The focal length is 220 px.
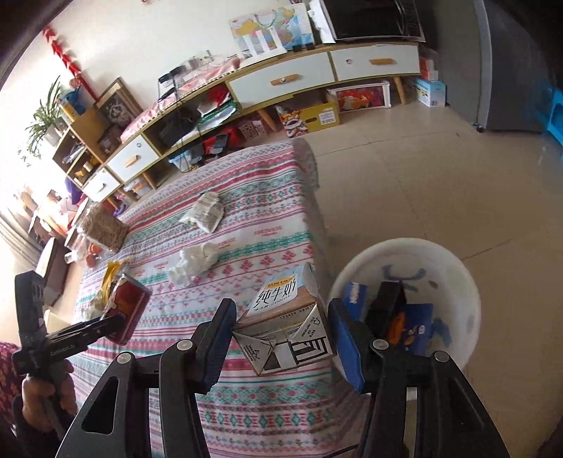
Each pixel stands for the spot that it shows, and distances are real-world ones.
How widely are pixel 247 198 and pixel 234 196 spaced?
0.103 ft

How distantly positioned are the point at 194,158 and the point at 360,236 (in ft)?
2.905

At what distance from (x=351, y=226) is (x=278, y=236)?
39.5 cm

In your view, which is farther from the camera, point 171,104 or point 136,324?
point 171,104

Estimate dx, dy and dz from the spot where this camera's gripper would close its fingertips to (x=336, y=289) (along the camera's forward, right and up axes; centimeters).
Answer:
(10.9, 6.0, -1.1)

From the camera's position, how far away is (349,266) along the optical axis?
0.806 feet

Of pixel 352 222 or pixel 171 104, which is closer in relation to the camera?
pixel 352 222

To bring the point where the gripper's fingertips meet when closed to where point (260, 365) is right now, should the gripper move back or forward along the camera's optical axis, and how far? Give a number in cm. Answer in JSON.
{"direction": "back", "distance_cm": 3.0}

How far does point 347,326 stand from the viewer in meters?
0.085

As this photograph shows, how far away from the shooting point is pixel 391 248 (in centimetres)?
23.8

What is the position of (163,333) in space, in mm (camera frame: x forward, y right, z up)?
(270, -178, -127)

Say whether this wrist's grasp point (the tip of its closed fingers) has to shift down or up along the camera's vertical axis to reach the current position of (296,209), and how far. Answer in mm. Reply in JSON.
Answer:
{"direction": "up", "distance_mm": 92}

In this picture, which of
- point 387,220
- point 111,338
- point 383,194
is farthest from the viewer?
point 383,194

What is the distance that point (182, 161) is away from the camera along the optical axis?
3.561 feet

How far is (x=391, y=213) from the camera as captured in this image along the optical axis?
0.596 m

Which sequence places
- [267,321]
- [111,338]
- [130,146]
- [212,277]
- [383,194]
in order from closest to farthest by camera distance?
[267,321], [111,338], [212,277], [383,194], [130,146]

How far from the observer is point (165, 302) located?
29.9 centimetres

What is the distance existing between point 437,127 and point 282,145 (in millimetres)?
879

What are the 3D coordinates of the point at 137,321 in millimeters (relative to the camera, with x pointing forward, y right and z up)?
(216, -183, -92)

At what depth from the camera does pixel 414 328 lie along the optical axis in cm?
26.3

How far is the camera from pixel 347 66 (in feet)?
2.305

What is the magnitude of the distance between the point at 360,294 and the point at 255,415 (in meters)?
0.175

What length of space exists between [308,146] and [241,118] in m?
0.758

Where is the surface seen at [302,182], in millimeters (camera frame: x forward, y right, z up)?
(344, 31, 107)

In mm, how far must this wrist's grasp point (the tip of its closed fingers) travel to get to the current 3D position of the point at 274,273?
135

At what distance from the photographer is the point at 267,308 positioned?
107 mm

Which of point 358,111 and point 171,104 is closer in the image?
point 171,104
